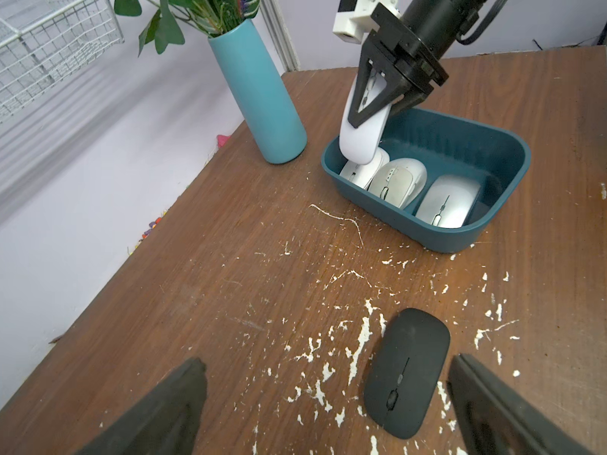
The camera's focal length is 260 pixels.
If this photo were placed immediately to the left of another photo, would the boxed mice be closer to the join than to this photo's outer edge?
[A] no
[B] yes
[B]

Gust hitting the storage box seen at (447,239) on its centre-facing side: would it move right or left in the photo?
[A] right
[B] left
[A]

